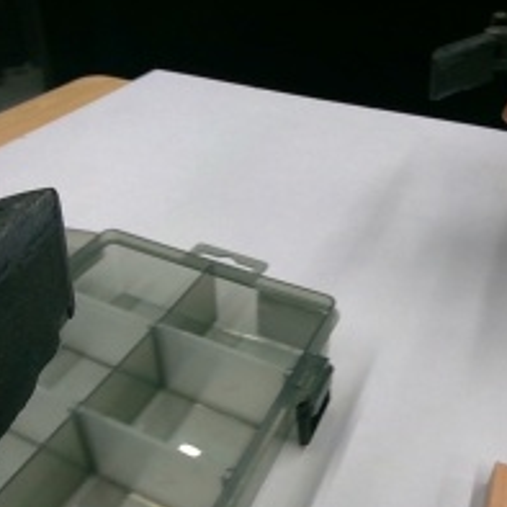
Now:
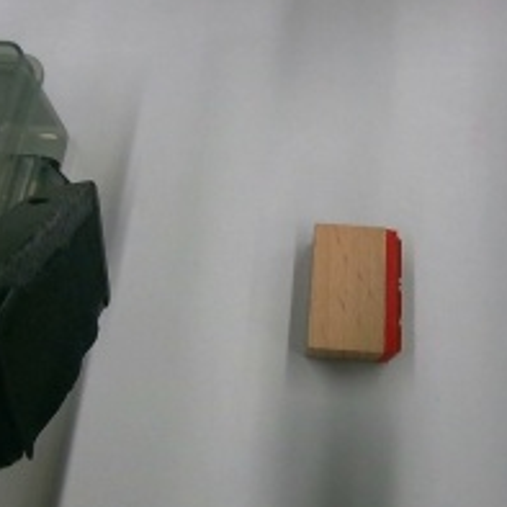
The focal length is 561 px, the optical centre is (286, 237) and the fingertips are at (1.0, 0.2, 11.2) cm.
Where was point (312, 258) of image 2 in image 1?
[491, 484]
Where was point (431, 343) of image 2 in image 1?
out of view
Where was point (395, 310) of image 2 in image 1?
out of view
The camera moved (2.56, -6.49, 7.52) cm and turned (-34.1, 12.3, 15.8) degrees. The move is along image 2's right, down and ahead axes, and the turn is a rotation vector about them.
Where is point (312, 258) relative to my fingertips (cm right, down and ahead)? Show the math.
Same point in image 1: (491, 484)
Lens distortion: small
Corrected for the turn = (491, 484) rotated by (34.1, -12.3, -15.8) degrees = (363, 92)
Shift in y = 92 - 258 = -166 px
Pixels from centre = 92 - 237 = -145 px
Depth = (focal length · move down - pixels from centre · move ahead) / shift = (561 · (-6.49) - (-145) · 7.52) / (-166) = (-3640.89 - (-1090.4)) / (-166) = -2550.49 / (-166) = 15.4 cm
Right of the camera = (x - centre x) · depth / focal length = (312 - 286) · 15.4 / 561 = 0.7 cm
Down from the camera = (y - centre y) · depth / focal length = (258 - 237) · 15.4 / 561 = 0.6 cm
From the fingertips = (right, down, depth) - fingertips = (0.7, 0.6, 15.4) - (1.0, 0.2, 11.2) = (-0.3, 0.4, 4.2) cm
Between the fingers? no
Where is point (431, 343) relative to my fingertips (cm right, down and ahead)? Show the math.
Same point in image 1: out of view, so can't triangulate
Estimated depth ≈ 16.0 cm
Right of the camera = (x - centre x) · depth / focal length = (431 - 286) · 16.0 / 561 = 4.1 cm
Down from the camera = (y - centre y) · depth / focal length = (343 - 237) · 16.0 / 561 = 3.0 cm
From the fingertips = (right, down, depth) - fingertips = (4.1, 3.0, 16.0) - (1.0, 0.2, 11.2) = (3.1, 2.8, 4.8) cm
Between the fingers? no
